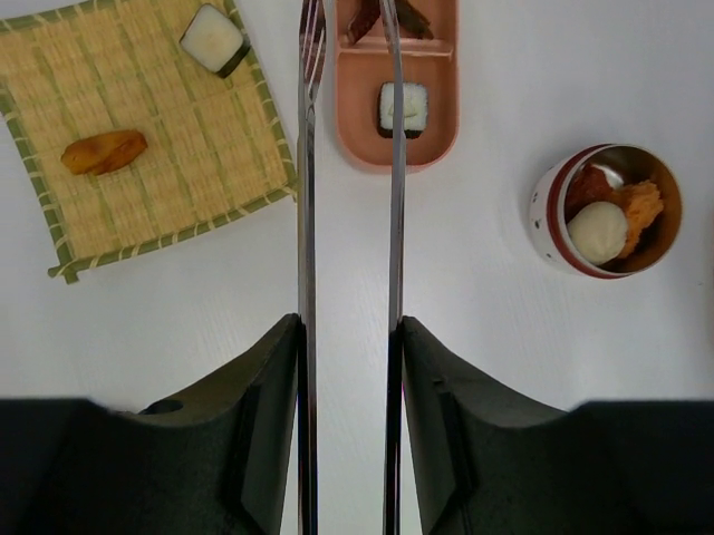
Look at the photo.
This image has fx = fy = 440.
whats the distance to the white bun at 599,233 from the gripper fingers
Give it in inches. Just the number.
11.3
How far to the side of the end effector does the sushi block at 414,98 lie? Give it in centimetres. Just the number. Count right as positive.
+4.7
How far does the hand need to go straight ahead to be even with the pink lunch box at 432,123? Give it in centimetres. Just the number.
27.3
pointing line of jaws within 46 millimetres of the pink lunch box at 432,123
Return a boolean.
false
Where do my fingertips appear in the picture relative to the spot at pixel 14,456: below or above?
above
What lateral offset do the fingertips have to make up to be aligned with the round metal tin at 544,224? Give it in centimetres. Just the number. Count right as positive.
+15.9
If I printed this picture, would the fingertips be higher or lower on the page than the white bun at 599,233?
lower
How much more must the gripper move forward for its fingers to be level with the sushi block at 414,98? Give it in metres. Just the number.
0.267
